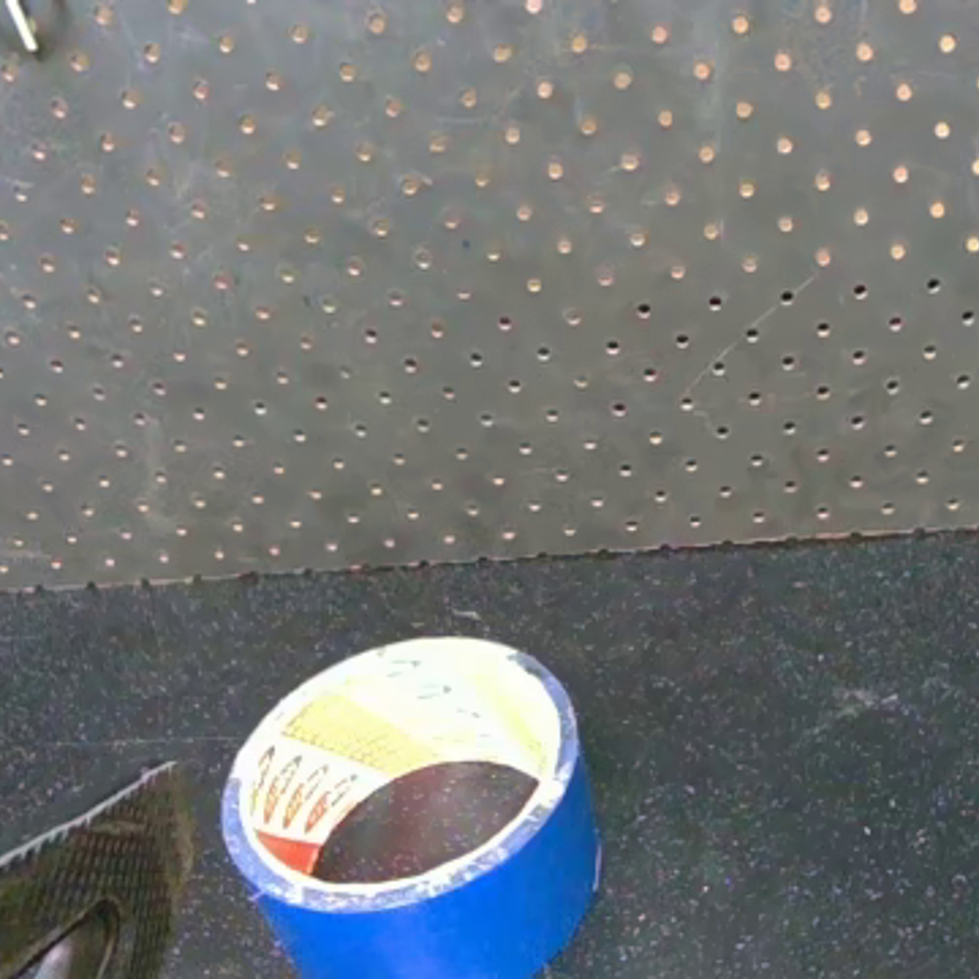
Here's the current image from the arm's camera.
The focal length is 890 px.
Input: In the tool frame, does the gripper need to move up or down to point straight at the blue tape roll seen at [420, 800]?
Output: Go down.
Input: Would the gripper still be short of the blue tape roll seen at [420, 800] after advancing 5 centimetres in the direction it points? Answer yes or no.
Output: Yes.
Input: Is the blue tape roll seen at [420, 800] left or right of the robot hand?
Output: I'd say left.
